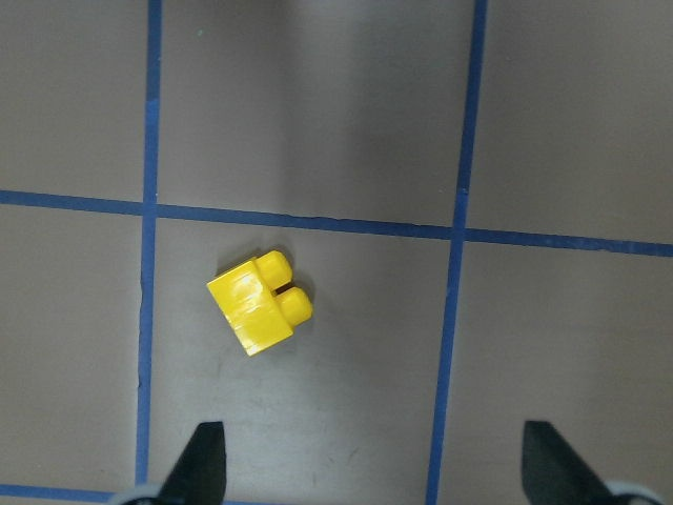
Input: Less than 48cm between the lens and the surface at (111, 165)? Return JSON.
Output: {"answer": true}
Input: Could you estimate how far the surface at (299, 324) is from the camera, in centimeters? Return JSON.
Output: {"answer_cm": 39.2}
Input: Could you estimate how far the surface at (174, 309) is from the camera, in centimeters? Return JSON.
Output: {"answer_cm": 38.6}
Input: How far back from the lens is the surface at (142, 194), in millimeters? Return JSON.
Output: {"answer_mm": 374}
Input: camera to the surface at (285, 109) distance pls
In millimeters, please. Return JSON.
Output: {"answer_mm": 372}
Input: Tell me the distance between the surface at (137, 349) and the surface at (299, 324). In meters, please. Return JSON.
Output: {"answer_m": 0.130}
